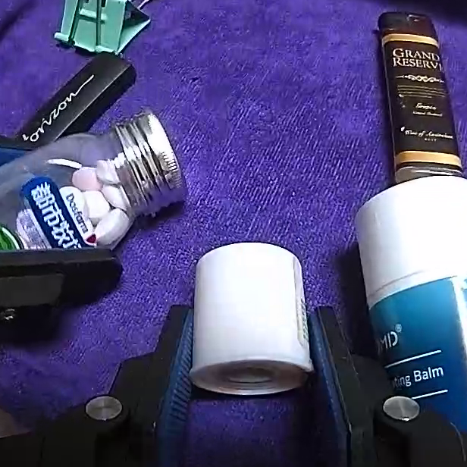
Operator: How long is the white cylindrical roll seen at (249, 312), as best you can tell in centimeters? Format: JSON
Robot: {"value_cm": 3.9}
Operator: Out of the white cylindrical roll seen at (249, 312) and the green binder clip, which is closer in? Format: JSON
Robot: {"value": "white cylindrical roll"}
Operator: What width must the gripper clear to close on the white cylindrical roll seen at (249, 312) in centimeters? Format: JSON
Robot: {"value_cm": 2.7}
